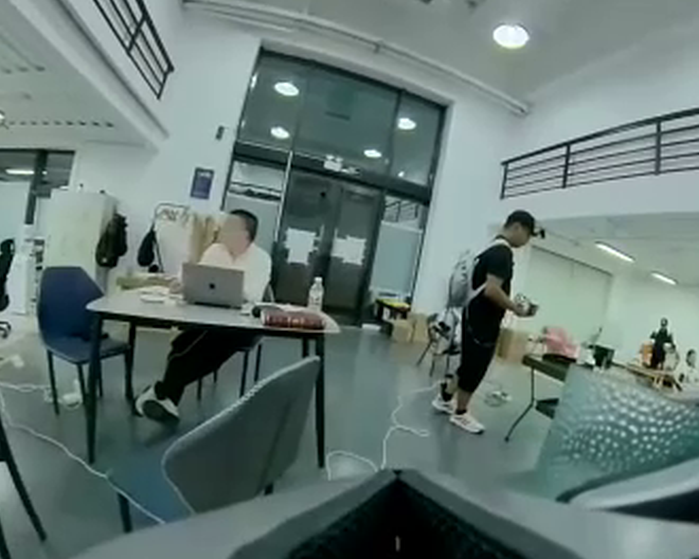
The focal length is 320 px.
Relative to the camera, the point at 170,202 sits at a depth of 4.5 metres.
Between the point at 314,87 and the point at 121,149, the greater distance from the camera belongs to the point at 314,87.
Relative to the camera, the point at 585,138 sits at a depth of 3.9 metres.
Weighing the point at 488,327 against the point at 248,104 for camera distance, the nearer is the point at 488,327.
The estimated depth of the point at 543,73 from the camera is 4.5 metres.
